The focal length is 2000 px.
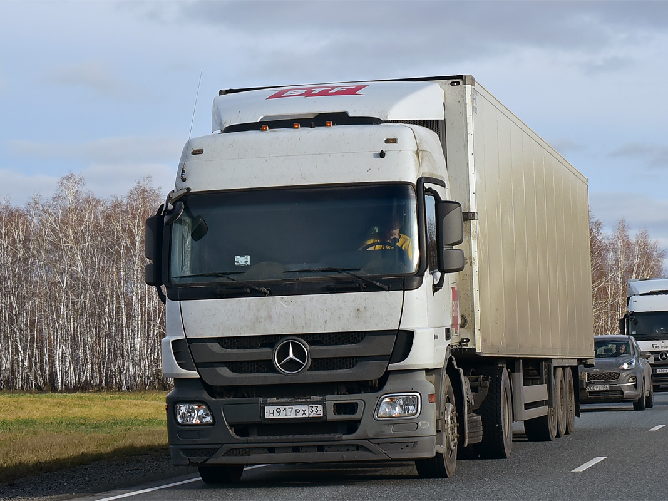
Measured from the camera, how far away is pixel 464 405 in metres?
19.7

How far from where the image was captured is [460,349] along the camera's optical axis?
787 inches

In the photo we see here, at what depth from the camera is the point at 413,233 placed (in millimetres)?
17380

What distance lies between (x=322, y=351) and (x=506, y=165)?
7122 mm

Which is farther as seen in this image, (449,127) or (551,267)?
(551,267)

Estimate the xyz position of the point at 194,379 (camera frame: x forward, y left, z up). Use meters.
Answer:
(17.70, 1.23, -1.14)

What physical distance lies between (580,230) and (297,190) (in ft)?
57.0

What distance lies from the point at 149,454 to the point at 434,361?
11161mm

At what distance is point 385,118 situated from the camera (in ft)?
64.8

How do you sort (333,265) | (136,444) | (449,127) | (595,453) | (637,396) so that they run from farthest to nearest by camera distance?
(637,396) > (136,444) > (595,453) > (449,127) > (333,265)

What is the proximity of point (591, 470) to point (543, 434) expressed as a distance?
26.5 ft

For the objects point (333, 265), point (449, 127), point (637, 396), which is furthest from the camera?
point (637, 396)

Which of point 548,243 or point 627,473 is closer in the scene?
point 627,473

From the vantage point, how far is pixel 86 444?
3320 centimetres

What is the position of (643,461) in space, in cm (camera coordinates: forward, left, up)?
(2253, -349, -238)

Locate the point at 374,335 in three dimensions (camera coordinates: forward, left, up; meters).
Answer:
(17.13, -0.34, -0.73)

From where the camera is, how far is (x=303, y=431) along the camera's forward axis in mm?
17294

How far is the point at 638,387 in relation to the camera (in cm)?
4504

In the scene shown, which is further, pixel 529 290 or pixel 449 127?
pixel 529 290

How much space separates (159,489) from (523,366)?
7965 millimetres

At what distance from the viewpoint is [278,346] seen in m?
17.3

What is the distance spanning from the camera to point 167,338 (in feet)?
58.5

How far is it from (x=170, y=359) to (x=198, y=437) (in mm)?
772
